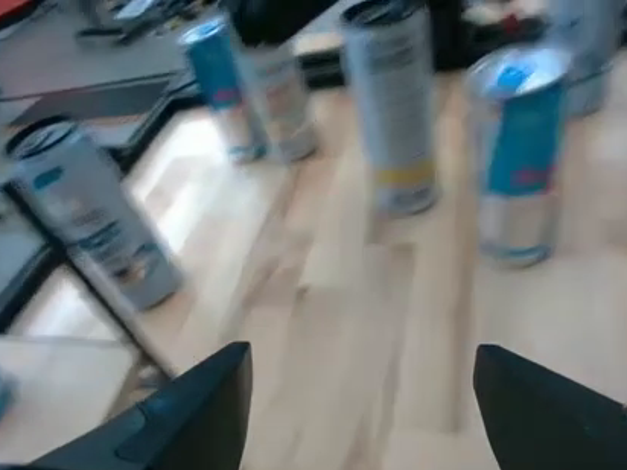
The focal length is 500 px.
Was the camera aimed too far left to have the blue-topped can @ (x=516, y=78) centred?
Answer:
Yes
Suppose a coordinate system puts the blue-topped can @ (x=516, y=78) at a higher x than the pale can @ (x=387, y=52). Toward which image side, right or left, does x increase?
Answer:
Right
